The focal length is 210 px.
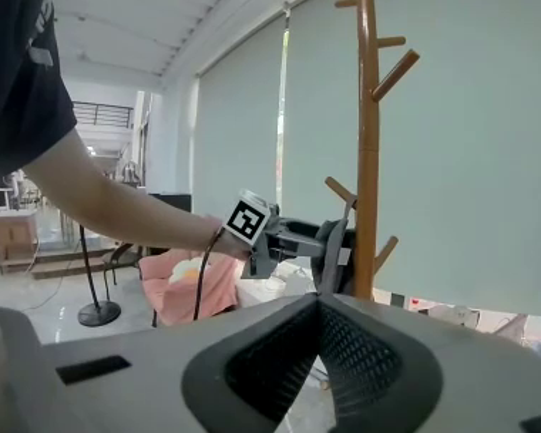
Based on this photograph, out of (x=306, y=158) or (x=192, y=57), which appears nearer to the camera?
(x=306, y=158)

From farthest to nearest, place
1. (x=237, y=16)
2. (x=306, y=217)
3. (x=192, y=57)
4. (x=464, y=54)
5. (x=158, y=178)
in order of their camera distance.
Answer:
(x=158, y=178)
(x=192, y=57)
(x=237, y=16)
(x=306, y=217)
(x=464, y=54)

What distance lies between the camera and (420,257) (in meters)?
0.860

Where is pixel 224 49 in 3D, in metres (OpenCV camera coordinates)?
(-0.604, -1.827, 2.029)

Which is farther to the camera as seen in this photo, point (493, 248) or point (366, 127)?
point (493, 248)

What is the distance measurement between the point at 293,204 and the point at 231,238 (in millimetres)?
1086

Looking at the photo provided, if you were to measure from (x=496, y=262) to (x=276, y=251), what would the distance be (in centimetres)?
94.9

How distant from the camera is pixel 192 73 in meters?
2.676

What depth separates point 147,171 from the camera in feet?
13.979

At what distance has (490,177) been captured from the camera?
0.579 metres

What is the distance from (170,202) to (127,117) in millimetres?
4444

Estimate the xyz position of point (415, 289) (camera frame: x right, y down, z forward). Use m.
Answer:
(0.698, 0.389, 0.898)

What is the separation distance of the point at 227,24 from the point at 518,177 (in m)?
2.601

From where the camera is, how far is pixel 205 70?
8.263 ft

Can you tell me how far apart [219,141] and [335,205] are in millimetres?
1533

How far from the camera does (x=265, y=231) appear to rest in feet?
1.271

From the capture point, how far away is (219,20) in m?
1.694

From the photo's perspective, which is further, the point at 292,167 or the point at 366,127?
the point at 292,167

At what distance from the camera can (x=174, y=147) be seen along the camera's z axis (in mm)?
2822

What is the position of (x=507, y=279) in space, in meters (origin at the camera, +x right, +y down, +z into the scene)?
(0.971, 0.311, 0.560)

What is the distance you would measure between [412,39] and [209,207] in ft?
7.810

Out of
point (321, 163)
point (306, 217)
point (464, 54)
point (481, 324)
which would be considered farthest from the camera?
point (306, 217)

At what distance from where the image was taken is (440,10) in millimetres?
548
